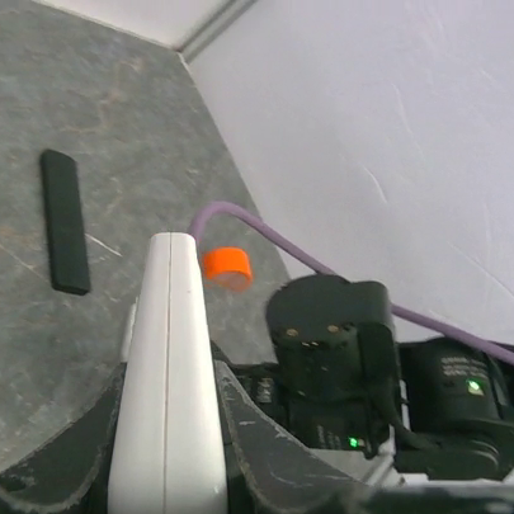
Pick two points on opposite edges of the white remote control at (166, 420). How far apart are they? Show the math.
Real span ≈ 1.6 cm
Edges: (118, 420), (218, 420)
Span in pixels = 218 - 118 = 100 px
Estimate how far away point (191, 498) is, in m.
0.07
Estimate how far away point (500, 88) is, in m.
0.68
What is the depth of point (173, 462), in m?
0.08
